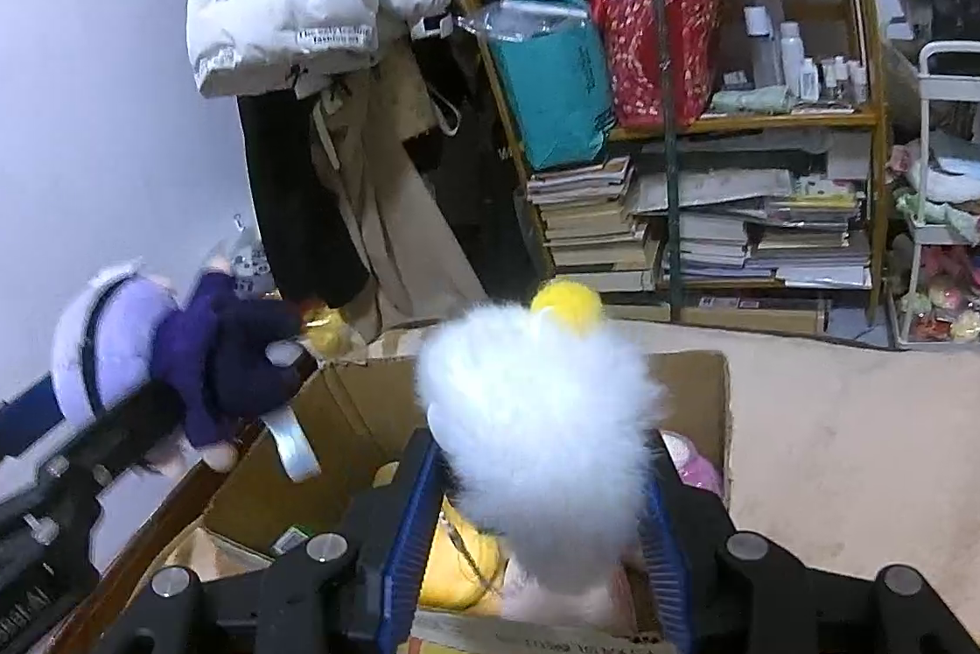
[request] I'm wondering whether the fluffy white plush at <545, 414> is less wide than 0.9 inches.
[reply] no
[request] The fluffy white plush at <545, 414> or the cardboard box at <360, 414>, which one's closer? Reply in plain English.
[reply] Between the fluffy white plush at <545, 414> and the cardboard box at <360, 414>, the nearer to the camera turns out to be the fluffy white plush.
